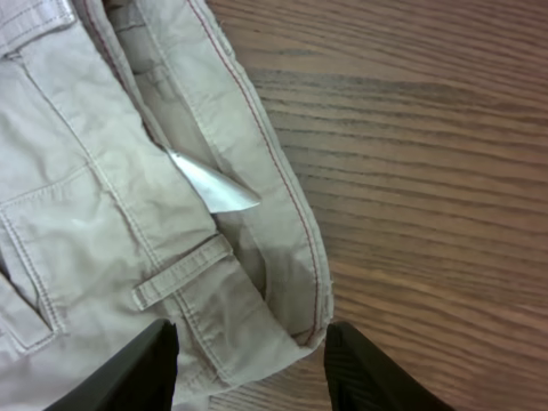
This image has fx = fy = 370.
I'm trying to tell which is farther from the camera, the point at (475, 216) or the point at (185, 377).
=> the point at (475, 216)
distance from camera to the point at (464, 247) (centimeters)? Don't use digits.
=> twenty-four centimetres
Which one is deeper in the image, the point at (413, 284) or the point at (222, 158)?
=> the point at (413, 284)
Is it the point at (86, 38) or the point at (327, 31) that's closer to the camera?
=> the point at (86, 38)
Please give distance of the point at (86, 38) from the point at (222, 158). [centimeters] Don't use digits.
=> eight centimetres
Find the real distance, not the image one, between the point at (413, 284) and the point at (327, 31). [centimeters] Don't use digits.
=> sixteen centimetres
